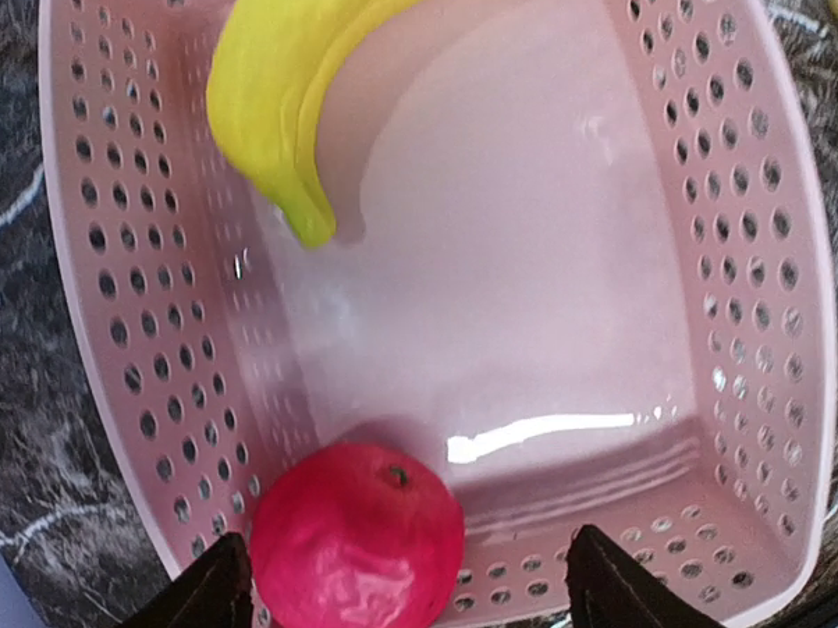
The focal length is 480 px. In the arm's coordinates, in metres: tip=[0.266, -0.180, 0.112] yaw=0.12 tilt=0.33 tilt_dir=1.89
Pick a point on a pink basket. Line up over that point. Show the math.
Pink basket: pixel (568, 298)
Going straight down, the gripper lands at: (425, 413)
Offset right in the image ≈ 0.057 m
Offset up in the image ≈ 0.046 m
Image right, in the arm's axes = (cos(yaw), sin(yaw)) = (cos(0.12), sin(0.12)) = (0.993, 0.120)
Image up, in the arm's axes = (-sin(yaw), cos(yaw)) = (-0.120, 0.993)
Move = offset right × image right + offset up × image up = 0.057 × (0.993, 0.120) + 0.046 × (-0.120, 0.993) = (0.051, 0.053) m
New position = tip + move = (0.266, -0.180) + (0.051, 0.053) = (0.317, -0.127) m
Distance to move = √(0.051² + 0.053²) = 0.074 m
Lined up before the move (within 0.02 m)? 0.074 ≥ 0.02, so no
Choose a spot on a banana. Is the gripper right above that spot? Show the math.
Banana: pixel (298, 20)
Going straight down, the gripper lands at: (425, 413)
Offset right in the image ≈ -0.031 m
Offset up in the image ≈ 0.131 m
Image right, in the arm's axes = (cos(yaw), sin(yaw)) = (cos(0.12), sin(0.12)) = (0.993, 0.120)
Image up, in the arm's axes = (-sin(yaw), cos(yaw)) = (-0.120, 0.993)
Move = offset right × image right + offset up × image up = -0.031 × (0.993, 0.120) + 0.131 × (-0.120, 0.993) = (-0.047, 0.126) m
New position = tip + move = (0.266, -0.180) + (-0.047, 0.126) = (0.219, -0.054) m
Distance to move = √((-0.047)² + 0.126²) = 0.134 m
Lined up (within 0.02 m)? 0.134 ≥ 0.02, so no
